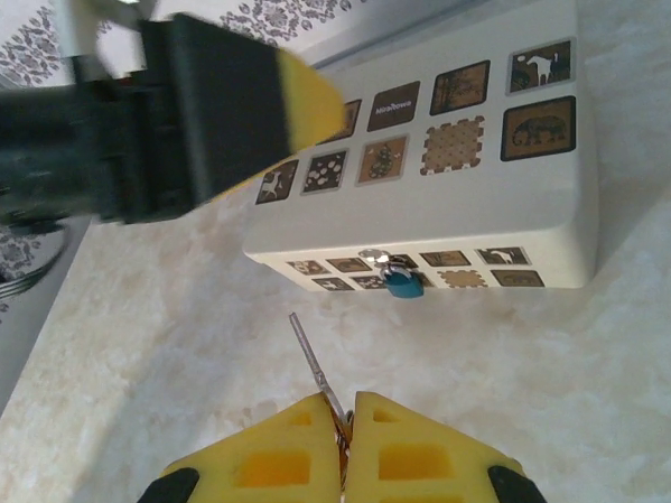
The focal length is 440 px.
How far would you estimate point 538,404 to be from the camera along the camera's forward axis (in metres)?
0.263

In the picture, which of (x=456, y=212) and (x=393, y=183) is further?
(x=393, y=183)

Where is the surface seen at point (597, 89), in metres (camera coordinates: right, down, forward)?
(0.203, -0.126, 0.338)

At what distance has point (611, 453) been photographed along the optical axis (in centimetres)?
23.3

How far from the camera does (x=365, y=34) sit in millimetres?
561

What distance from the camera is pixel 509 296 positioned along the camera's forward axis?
0.303m

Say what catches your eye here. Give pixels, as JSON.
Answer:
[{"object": "key", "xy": [309, 355]}]

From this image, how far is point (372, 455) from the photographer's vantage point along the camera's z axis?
68 millimetres

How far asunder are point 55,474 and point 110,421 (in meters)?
0.098

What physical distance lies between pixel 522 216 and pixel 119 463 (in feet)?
1.492

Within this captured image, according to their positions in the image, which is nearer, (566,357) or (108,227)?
(566,357)

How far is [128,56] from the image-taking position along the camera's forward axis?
0.662 meters

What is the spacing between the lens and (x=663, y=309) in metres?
0.249

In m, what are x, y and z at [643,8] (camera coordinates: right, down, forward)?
(0.245, -0.193, 0.348)

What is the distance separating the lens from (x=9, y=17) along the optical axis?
635mm

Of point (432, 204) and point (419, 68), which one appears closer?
point (432, 204)

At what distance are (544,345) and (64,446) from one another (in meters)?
0.543

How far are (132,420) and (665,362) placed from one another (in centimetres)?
47.5
